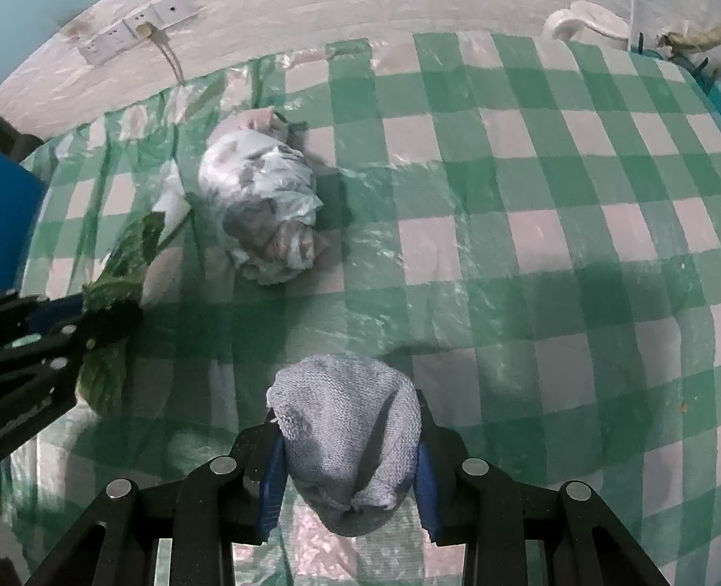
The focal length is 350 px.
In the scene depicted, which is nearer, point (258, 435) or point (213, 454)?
point (258, 435)

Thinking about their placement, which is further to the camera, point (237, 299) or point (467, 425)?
point (237, 299)

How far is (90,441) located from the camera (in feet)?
0.522

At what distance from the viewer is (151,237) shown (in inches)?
5.87

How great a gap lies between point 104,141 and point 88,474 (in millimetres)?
257

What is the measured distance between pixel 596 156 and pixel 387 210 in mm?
136

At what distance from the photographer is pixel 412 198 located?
182 mm

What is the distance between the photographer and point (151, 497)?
64 mm

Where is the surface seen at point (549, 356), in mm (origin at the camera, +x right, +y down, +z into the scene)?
(89, 29, 148)

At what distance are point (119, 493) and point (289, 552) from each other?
4.14 inches

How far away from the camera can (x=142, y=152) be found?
0.214 meters

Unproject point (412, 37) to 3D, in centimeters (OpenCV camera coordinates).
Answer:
(3.6, -17.2, 19.1)

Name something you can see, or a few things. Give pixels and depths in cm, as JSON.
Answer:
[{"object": "grey knitted cloth", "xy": [346, 428], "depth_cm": 9.2}]

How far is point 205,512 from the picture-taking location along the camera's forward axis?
58mm

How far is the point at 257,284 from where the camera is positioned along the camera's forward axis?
18.0 cm

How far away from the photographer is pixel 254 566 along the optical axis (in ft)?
0.413

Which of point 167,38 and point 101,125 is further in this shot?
point 167,38
